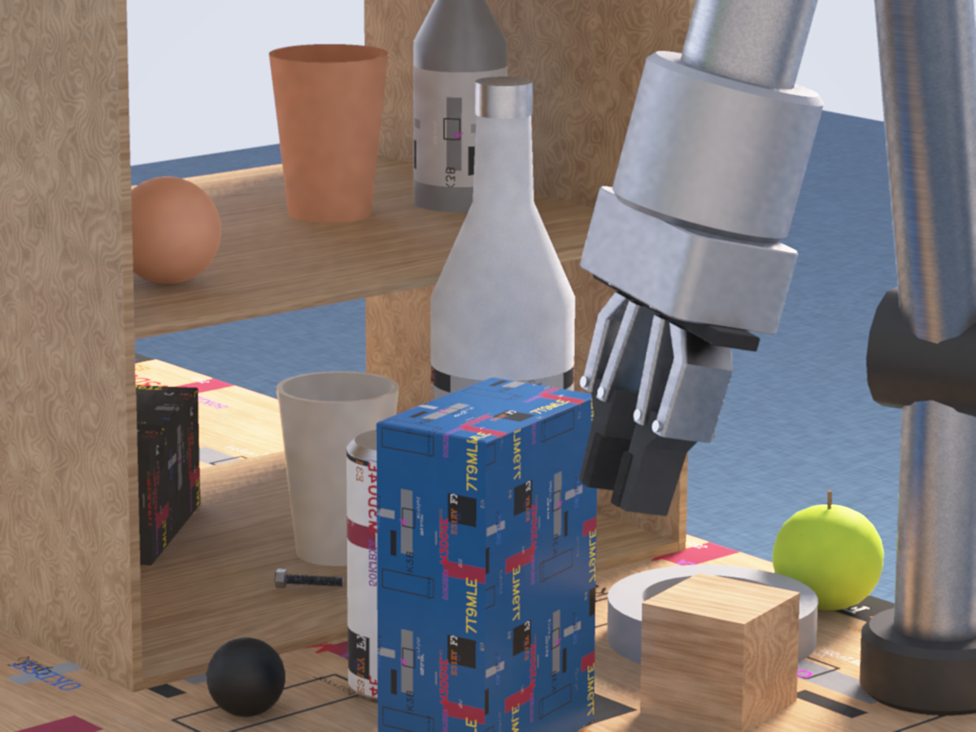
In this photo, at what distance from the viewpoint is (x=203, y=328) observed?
574.5 centimetres

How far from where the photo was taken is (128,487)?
5.523ft

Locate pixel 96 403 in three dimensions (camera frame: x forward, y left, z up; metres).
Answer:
(1.694, 0.199, -0.019)

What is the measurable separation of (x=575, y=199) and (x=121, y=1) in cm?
42.1

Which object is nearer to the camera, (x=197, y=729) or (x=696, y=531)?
(x=197, y=729)

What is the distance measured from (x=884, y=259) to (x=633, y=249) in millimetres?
5021

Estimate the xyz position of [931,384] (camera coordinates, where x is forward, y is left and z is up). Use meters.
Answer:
(1.650, -0.220, -0.009)

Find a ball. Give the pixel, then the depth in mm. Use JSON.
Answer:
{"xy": [246, 677], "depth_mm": 1656}

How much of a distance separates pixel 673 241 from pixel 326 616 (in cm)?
56.5

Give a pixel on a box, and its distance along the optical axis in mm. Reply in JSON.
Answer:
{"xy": [486, 563], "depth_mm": 1563}

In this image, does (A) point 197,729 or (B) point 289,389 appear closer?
(A) point 197,729

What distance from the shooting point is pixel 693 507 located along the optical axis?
15.551ft

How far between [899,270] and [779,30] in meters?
0.362

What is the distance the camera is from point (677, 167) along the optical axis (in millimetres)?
1299

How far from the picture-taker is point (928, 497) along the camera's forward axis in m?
1.670

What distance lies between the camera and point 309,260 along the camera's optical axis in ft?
5.958

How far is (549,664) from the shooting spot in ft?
5.333

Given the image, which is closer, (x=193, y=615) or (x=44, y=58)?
(x=44, y=58)

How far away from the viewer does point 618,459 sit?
1.364 meters
